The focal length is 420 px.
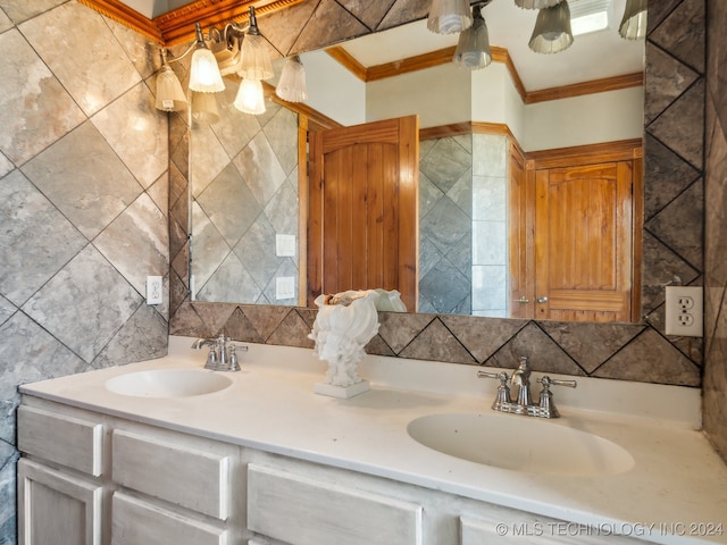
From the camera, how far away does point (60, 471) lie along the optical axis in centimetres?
121

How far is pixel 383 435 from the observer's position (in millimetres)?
906

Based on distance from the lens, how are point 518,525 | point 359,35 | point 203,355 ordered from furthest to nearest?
point 203,355
point 359,35
point 518,525

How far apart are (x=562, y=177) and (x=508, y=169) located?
0.14 metres

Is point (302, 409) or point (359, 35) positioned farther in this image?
point (359, 35)

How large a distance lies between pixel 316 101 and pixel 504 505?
135 centimetres

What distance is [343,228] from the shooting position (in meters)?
1.46

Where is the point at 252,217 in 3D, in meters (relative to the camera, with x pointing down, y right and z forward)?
(-0.22, -0.44, 1.68)

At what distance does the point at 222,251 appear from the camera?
5.69 ft

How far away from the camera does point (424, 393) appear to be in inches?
49.3

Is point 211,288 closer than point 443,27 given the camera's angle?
No

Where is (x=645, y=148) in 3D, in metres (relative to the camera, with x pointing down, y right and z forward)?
(-0.31, 0.70, 1.05)

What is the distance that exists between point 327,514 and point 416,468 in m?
0.20

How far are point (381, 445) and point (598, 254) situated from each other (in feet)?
2.43

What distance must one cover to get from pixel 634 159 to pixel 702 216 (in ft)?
0.67

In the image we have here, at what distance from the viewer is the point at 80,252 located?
4.78 feet

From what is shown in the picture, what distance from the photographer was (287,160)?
1.58 m

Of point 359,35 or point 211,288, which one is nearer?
point 359,35

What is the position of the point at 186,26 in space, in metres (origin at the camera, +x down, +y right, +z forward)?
(-0.98, -0.70, 1.69)

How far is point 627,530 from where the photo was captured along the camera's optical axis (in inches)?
23.3

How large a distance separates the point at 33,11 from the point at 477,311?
1.65 meters

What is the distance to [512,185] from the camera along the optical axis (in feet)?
3.91

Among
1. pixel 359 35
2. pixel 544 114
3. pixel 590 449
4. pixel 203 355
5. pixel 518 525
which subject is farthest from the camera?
pixel 203 355
